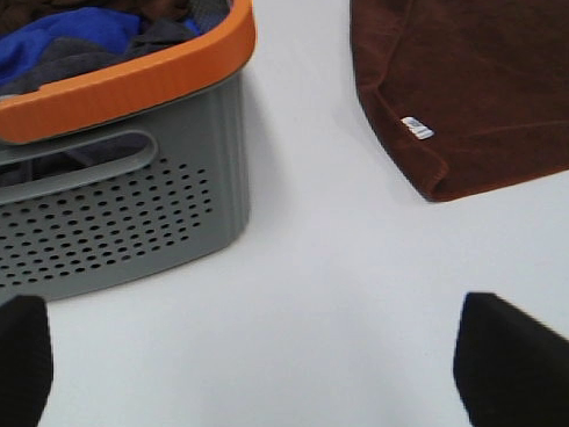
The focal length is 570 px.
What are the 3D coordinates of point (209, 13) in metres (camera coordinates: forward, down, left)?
(0.463, -0.165, 0.062)

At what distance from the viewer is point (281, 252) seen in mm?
437

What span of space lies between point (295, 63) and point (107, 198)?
11.90 inches

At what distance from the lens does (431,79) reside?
55.3 cm

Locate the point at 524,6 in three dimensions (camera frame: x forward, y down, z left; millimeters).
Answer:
(623, -222, -256)

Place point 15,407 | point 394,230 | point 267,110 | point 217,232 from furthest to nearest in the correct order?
1. point 267,110
2. point 394,230
3. point 217,232
4. point 15,407

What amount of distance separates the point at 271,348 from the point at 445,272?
138 millimetres

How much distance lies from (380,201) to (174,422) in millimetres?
227

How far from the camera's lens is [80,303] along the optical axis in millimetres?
412

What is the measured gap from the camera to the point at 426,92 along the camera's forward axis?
54.1 centimetres

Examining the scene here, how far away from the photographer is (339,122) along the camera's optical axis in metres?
0.522

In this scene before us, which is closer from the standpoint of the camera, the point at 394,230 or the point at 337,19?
the point at 394,230

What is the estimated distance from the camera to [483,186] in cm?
47.1

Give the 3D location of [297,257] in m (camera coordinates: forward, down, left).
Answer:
(0.434, 0.033, -0.010)

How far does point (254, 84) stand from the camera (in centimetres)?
55.7

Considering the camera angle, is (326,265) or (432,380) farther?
(326,265)

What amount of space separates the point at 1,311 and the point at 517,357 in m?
0.091

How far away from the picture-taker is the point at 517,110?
0.522m

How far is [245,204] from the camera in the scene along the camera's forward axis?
0.427 metres

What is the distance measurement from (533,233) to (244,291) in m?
0.221

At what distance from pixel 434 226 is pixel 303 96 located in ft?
0.598

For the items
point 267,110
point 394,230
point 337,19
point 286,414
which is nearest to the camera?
point 286,414

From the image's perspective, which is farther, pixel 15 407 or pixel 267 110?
pixel 267 110
